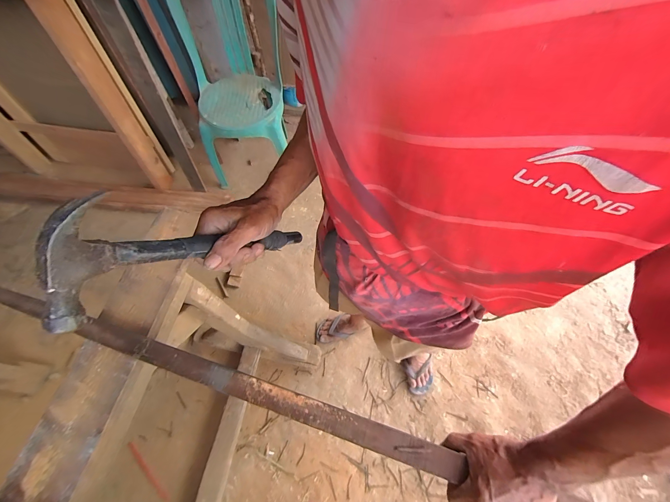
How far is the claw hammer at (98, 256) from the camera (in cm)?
34.3
